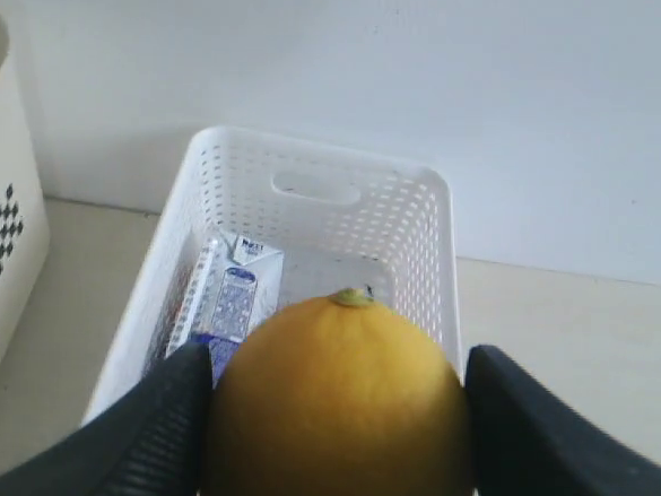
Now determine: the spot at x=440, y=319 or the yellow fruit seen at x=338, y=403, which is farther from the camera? spot at x=440, y=319
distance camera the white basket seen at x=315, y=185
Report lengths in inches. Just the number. 13.2
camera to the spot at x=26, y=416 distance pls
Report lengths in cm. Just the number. 29.8
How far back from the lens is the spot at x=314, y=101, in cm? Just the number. 29.8
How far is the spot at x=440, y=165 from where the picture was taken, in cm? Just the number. 33.1
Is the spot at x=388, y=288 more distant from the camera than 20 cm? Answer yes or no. yes
